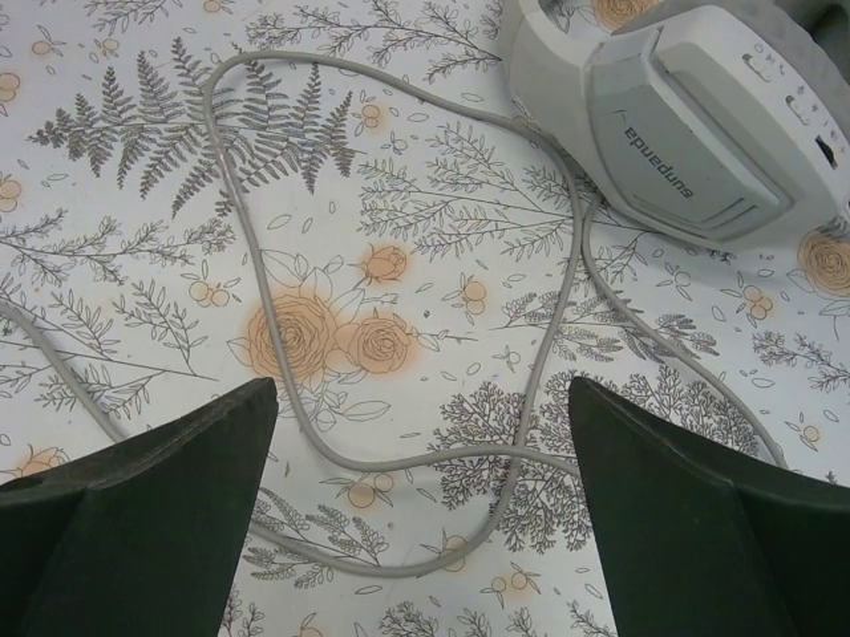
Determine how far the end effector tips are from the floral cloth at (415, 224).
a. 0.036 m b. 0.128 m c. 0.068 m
b
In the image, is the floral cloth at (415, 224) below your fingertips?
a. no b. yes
a
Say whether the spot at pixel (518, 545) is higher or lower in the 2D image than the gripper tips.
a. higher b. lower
b
